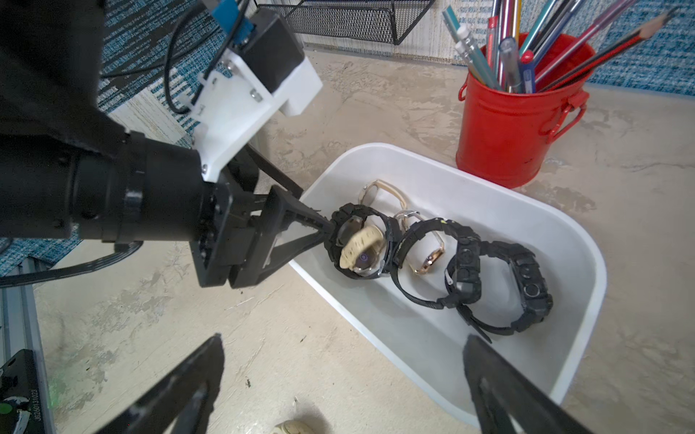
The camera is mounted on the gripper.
the red cup left or right of hand: Right
up-down alignment to the red cup, tool frame: Up: 2.3 inches
camera-to-red cup distance: 8.9 inches
